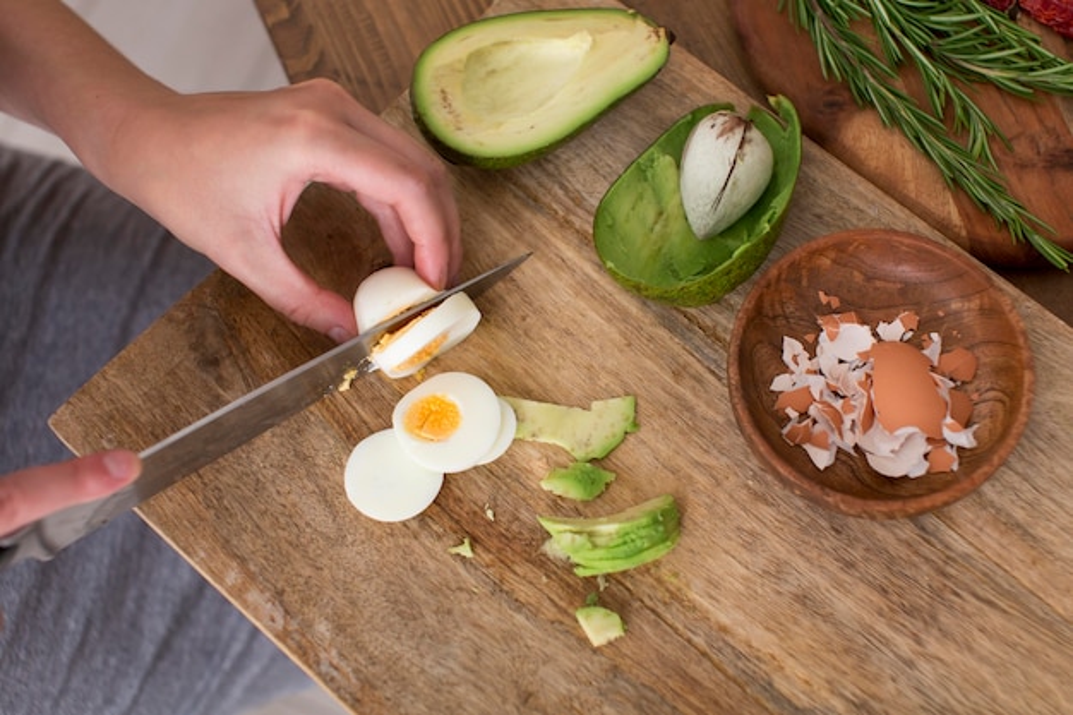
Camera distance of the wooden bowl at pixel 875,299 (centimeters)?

Roughly 67.4 cm.

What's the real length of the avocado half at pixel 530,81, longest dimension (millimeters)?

Estimated 111 mm.

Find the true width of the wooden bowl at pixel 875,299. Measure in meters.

About 0.123 m across.

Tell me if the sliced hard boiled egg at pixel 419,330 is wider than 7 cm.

No.

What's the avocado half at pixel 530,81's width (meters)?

That'd be about 0.058 m.

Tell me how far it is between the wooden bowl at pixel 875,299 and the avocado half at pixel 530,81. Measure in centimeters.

About 17.0 cm, straight-line.

